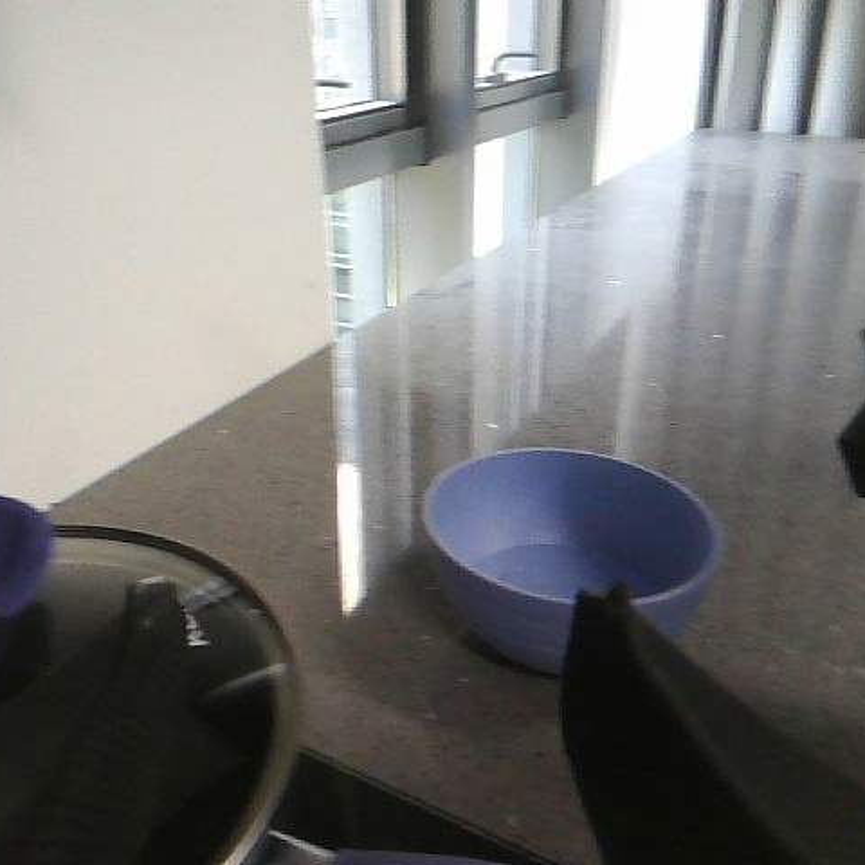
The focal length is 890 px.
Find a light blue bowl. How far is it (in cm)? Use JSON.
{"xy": [532, 527], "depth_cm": 53.1}
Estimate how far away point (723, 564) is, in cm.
53.4
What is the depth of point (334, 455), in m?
0.66
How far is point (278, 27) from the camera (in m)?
0.69
